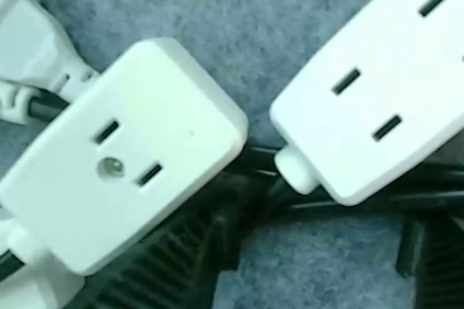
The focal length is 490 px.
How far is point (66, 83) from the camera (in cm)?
16.0
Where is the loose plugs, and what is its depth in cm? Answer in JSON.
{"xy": [8, 35], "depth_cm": 15.8}
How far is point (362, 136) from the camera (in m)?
0.12
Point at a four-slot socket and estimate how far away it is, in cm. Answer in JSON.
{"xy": [413, 68], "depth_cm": 11.1}
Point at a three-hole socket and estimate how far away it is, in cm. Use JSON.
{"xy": [124, 149], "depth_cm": 12.3}
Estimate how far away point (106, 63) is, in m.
0.17
